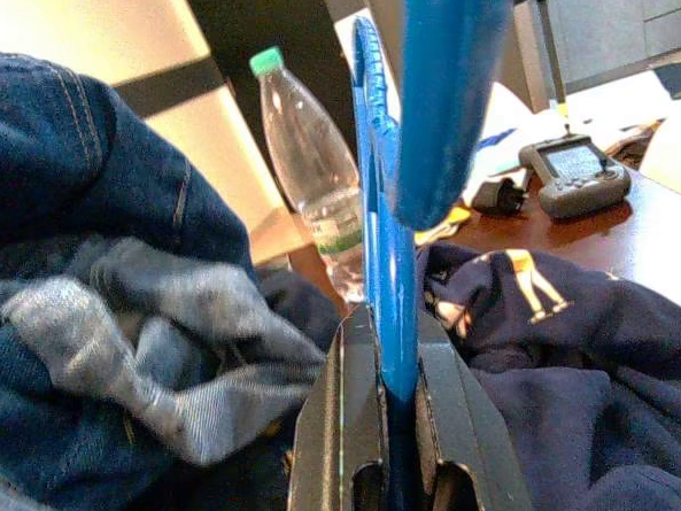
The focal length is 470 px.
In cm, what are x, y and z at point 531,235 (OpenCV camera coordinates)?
(18.9, -1.9, 46.3)

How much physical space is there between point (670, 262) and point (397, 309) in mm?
351

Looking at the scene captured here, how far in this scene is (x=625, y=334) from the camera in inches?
9.93

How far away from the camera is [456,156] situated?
49 mm

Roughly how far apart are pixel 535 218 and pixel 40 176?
0.446 metres

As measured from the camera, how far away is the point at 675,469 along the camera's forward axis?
17.2cm

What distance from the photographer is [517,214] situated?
20.41 inches

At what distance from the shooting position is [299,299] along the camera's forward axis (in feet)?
0.904

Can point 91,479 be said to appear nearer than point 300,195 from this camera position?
Yes

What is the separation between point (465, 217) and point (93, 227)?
43.1cm

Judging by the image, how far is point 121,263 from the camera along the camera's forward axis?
0.652 ft

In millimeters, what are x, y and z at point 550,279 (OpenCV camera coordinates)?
(125, 14, 278)

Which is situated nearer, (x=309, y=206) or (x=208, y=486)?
(x=208, y=486)

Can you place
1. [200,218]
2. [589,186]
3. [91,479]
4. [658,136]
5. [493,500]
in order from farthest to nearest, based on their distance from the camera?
[658,136], [589,186], [200,218], [91,479], [493,500]

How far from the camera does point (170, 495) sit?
0.603 ft

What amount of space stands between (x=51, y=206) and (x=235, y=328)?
8.9 cm

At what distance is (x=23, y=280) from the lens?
184mm
